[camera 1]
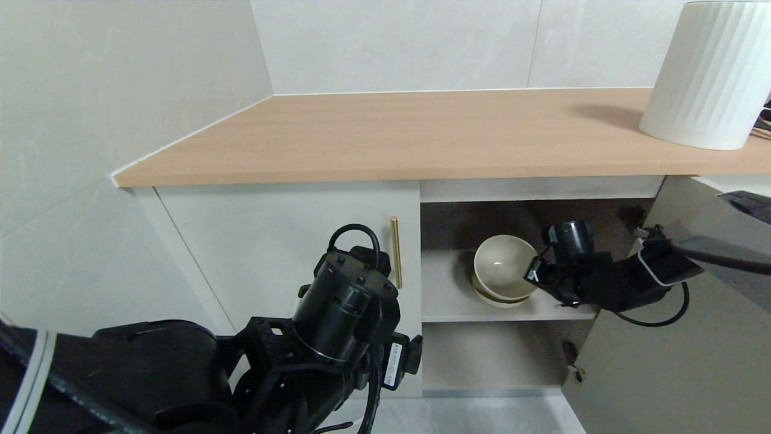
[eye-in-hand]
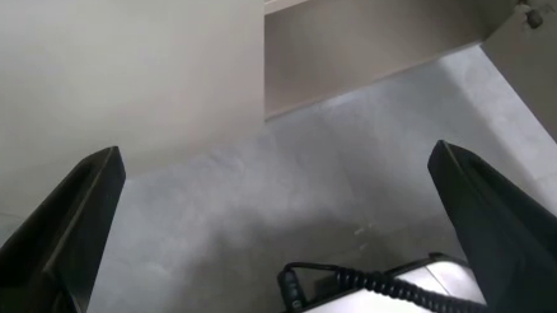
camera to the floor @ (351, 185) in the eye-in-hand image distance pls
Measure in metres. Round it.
Somewhere near 0.73m.
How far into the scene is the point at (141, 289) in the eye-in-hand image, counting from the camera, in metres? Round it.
That's 0.67m.
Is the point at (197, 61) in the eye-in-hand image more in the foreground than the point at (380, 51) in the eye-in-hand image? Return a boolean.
True
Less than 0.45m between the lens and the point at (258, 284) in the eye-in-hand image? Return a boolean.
False
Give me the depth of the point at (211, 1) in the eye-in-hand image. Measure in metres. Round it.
About 0.28m from the camera.
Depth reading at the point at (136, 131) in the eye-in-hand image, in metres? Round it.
0.45m, roughly.
